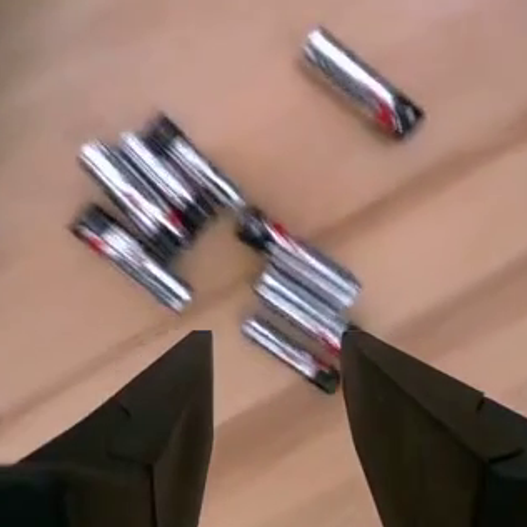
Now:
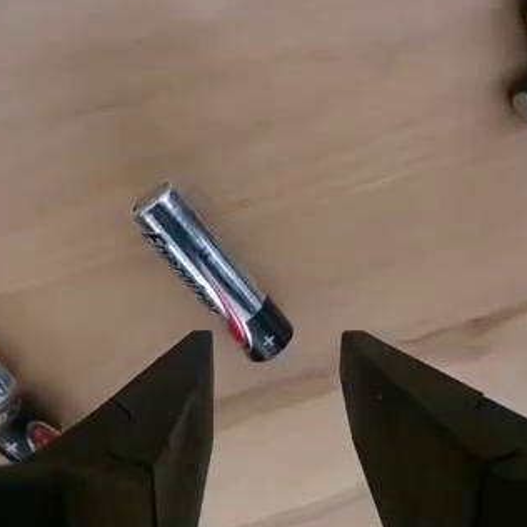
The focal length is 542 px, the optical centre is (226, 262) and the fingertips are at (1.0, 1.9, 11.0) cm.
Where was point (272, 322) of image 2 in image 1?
[406, 101]
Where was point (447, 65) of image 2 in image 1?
out of view
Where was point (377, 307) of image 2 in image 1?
[485, 96]
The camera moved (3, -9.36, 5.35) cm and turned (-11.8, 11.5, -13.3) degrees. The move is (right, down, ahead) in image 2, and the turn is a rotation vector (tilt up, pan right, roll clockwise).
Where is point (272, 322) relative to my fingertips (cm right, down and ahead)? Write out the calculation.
Same point in image 1: (406, 101)
Lens distortion: small
Corrected for the turn = (406, 101) rotated by (11.8, -11.5, 13.3) degrees = (346, 19)
Parallax in y = 19 - 322 = -303 px
Pixels from centre = 19 - 262 = -243 px
Depth = (focal length × move down - pixels from centre × move ahead) / parallax = (542 × (-9.36) - (-243) × 5.35) / (-303) = (-5073.12 - (-1300.05)) / (-303) = -3773.07 / (-303) = 12.5 cm
Right of the camera = (x - centre x) × depth / focal length = (272 - 226) × 12.5 / 542 = 1.1 cm
Down from the camera = (y - centre y) × depth / focal length = (322 - 262) × 12.5 / 542 = 1.4 cm
From the fingertips = (right, down, depth) - fingertips = (1.1, 1.4, 12.5) - (1.0, 1.9, 11.0) = (0.1, -0.5, 1.5) cm
If I closed now, would that point be between the fingertips? no
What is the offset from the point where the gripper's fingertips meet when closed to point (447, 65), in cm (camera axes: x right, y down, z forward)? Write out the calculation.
Same point in image 1: out of view, so can't triangulate
Depth ≈ 12.5 cm
Right of the camera = (x - centre x) × depth / focal length = (447 - 226) × 12.5 / 542 = 5.1 cm
Down from the camera = (y - centre y) × depth / focal length = (65 - 262) × 12.5 / 542 = -4.5 cm
From the fingertips = (right, down, depth) - fingertips = (5.1, -4.5, 12.5) - (1.0, 1.9, 11.0) = (4.1, -6.4, 1.5) cm
If I closed now, would that point be between the fingertips? no
